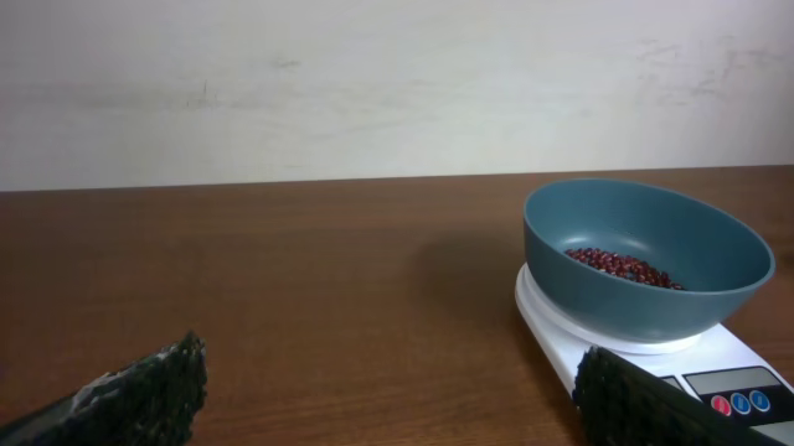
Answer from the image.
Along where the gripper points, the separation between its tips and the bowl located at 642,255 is 250 mm.
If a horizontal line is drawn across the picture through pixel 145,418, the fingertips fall above it.
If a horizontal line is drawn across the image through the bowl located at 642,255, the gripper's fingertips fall below it.
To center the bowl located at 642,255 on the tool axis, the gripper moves 226 mm right and 118 mm down.
